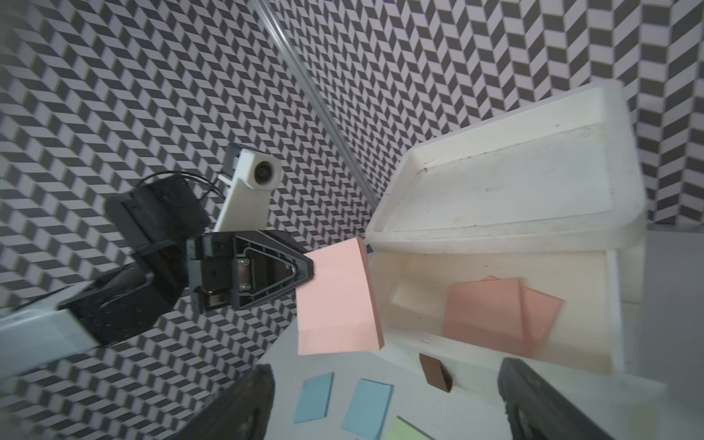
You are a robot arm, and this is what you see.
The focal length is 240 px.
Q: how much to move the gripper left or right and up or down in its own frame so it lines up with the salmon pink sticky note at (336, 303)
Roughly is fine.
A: You'd move 0.03 m left and 0.04 m down.
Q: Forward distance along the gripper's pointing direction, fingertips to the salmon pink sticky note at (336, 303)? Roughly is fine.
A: The salmon pink sticky note at (336, 303): 0.08 m.
